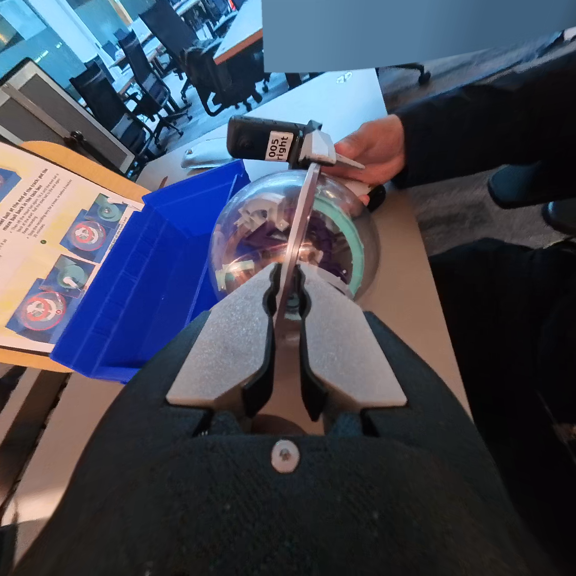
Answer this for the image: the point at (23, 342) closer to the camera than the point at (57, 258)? yes
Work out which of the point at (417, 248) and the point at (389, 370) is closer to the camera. the point at (389, 370)
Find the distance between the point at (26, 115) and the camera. roughly 637 mm
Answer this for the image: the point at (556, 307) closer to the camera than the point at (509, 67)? yes
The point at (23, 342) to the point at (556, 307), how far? roughly 682 mm
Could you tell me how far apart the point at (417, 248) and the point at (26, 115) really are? roughly 1001 mm
